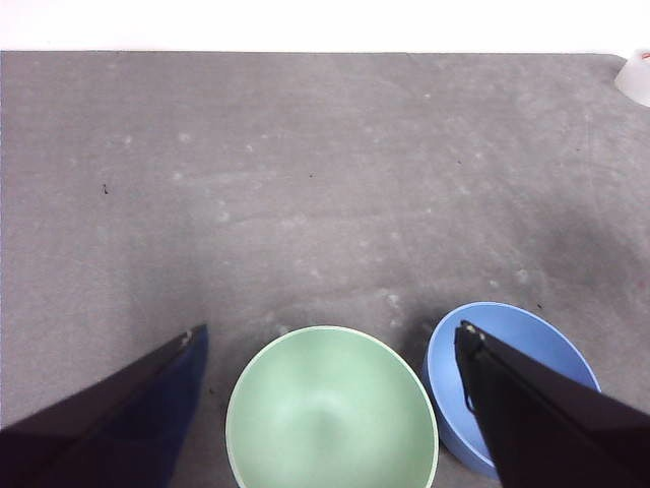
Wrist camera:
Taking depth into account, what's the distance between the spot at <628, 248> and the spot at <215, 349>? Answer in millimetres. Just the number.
547
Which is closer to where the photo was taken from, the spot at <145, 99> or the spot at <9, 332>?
spot at <9, 332>
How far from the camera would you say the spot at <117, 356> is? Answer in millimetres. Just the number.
399
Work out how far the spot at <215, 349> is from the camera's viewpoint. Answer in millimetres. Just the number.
420
